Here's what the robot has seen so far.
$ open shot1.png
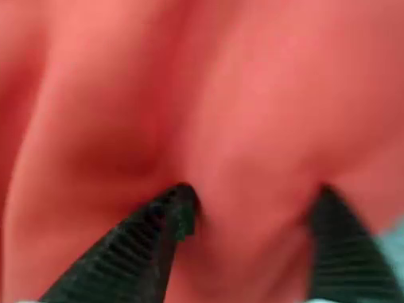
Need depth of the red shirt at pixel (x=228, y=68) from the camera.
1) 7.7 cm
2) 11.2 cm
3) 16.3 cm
2) 11.2 cm
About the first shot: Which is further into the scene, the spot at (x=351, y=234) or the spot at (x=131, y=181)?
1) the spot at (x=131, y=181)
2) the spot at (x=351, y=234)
1) the spot at (x=131, y=181)
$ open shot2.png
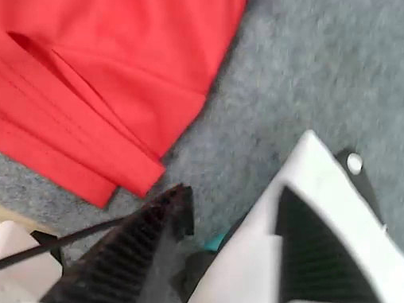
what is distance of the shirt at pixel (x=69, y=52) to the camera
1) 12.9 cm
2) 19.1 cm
2) 19.1 cm
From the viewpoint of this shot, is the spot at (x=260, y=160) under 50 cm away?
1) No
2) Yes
2) Yes
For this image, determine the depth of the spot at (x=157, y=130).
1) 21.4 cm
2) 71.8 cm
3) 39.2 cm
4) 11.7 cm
1) 21.4 cm
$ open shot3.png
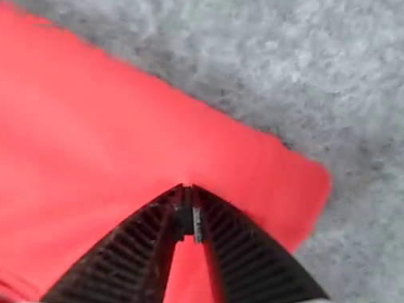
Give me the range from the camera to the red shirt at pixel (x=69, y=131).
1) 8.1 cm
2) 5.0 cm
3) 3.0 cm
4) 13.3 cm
4) 13.3 cm
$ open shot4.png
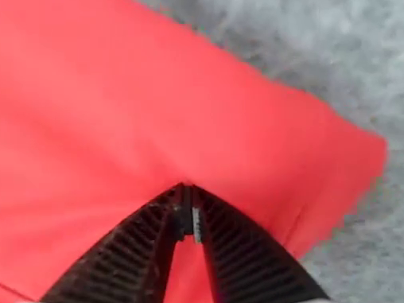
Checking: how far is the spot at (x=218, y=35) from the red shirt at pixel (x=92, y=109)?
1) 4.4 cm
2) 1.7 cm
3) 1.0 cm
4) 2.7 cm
1) 4.4 cm
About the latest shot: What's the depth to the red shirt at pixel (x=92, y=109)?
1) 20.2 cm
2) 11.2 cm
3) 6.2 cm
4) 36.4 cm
2) 11.2 cm
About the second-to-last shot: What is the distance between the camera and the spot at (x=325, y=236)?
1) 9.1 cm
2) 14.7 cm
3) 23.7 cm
2) 14.7 cm
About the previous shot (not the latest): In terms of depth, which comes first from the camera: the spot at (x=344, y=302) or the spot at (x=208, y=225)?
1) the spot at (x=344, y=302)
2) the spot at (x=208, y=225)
2) the spot at (x=208, y=225)
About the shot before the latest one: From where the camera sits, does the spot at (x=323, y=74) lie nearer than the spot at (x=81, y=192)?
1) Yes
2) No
1) Yes
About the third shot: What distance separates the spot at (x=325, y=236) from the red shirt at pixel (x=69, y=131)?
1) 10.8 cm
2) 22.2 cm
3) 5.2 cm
1) 10.8 cm
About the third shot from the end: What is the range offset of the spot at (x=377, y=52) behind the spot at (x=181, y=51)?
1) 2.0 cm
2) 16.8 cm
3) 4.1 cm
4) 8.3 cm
3) 4.1 cm
